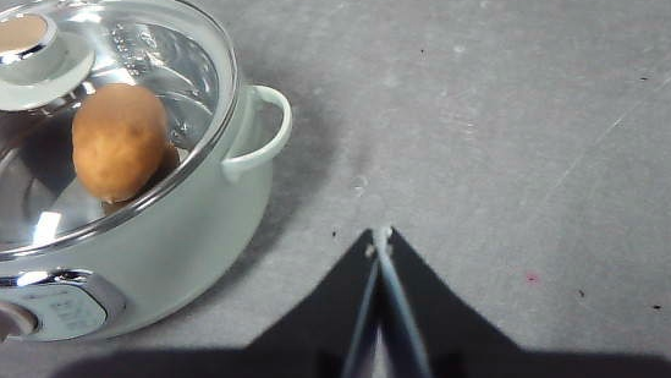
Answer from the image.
the orange-brown potato breadth: 80 mm
